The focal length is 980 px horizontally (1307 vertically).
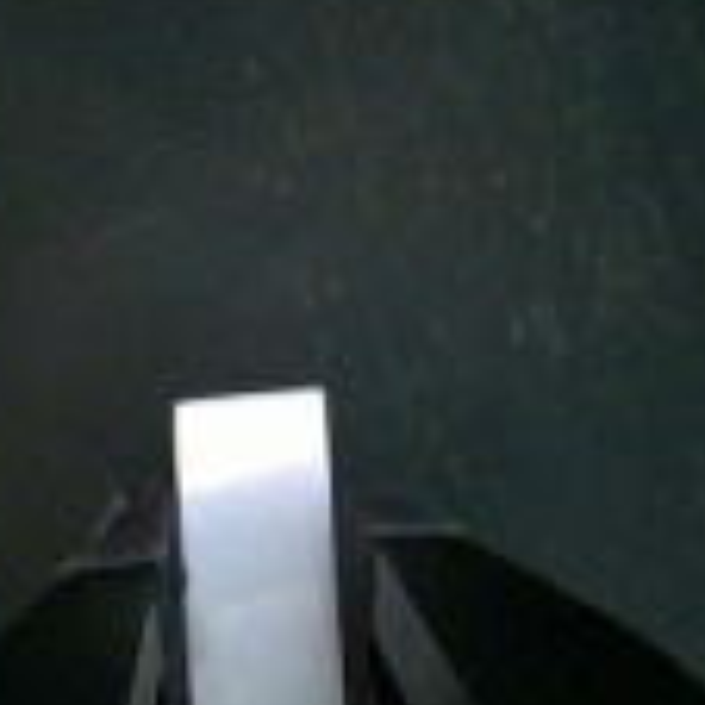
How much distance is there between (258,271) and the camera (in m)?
0.200

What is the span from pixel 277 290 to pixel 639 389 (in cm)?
7.3

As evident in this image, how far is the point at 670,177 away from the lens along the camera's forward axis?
21.2 centimetres

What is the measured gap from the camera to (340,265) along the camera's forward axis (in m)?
0.202

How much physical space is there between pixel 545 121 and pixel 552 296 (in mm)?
28

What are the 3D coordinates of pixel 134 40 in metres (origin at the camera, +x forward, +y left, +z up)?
(0.205, 0.046, 0.050)

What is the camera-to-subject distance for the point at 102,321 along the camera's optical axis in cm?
19.5

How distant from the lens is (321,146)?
206 mm

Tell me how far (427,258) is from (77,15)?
0.083 meters

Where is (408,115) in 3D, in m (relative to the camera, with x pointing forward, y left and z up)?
(0.209, -0.011, 0.037)

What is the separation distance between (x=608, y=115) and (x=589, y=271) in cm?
2.6

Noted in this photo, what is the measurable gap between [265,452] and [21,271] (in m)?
0.090

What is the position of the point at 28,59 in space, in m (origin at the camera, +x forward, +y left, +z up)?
(0.203, 0.069, 0.047)

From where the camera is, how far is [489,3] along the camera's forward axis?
8.44 inches

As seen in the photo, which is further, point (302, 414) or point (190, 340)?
point (190, 340)

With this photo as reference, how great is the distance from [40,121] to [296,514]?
0.349 ft

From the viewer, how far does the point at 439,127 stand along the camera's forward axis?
20.9cm

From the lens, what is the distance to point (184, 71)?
20.5 cm

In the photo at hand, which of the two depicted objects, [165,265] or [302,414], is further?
[165,265]

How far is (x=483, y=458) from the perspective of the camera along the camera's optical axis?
198 mm
